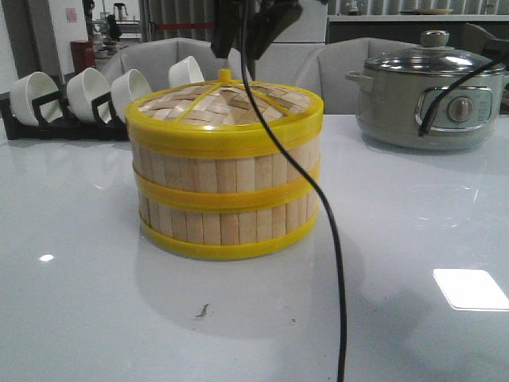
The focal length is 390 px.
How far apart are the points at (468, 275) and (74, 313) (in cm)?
36.8
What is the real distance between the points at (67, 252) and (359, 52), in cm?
97.0
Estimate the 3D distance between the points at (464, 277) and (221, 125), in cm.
27.4
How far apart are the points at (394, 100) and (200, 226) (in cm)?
44.8
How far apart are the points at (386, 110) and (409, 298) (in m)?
0.42
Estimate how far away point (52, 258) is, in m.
0.41
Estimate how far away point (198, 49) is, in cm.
109.4
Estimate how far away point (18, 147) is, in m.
0.75
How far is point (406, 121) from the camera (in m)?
0.67
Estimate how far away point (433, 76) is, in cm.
62.9
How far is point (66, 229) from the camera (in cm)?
46.7
